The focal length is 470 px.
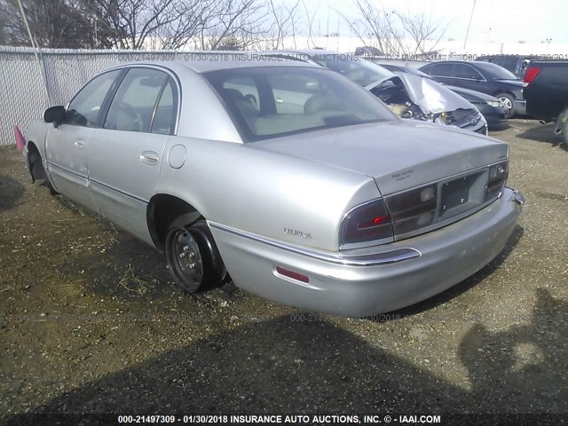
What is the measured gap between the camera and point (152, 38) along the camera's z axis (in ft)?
42.8

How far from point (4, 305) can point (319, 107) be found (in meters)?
2.44

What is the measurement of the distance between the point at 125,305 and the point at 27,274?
0.99 meters

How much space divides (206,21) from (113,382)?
1268 cm

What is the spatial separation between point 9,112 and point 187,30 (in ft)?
20.9

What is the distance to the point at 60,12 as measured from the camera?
12273 mm

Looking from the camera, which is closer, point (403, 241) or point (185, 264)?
point (403, 241)

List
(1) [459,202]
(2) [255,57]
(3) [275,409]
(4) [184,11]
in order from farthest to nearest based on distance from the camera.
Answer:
1. (4) [184,11]
2. (2) [255,57]
3. (1) [459,202]
4. (3) [275,409]

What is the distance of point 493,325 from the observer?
2727 millimetres

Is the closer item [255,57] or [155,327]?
[155,327]

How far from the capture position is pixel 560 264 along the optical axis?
11.4 feet

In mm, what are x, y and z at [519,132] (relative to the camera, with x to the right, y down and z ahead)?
(4982, -1698, 9891)

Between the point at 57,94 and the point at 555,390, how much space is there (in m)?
8.81

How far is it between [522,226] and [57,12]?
1259 centimetres

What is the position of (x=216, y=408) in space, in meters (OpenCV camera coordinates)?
(-0.31, 0.90, 2.15)

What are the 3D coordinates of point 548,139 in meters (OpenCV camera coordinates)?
(5.07, -1.41, 8.98)

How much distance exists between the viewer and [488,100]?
9.60 meters

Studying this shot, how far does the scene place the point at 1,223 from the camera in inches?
176

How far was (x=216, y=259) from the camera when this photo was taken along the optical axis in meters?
2.87

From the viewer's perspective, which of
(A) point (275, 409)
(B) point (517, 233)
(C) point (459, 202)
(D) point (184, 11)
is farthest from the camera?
(D) point (184, 11)

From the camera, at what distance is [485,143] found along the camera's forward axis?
2752 millimetres

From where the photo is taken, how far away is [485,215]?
274 centimetres

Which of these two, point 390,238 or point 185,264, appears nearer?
point 390,238
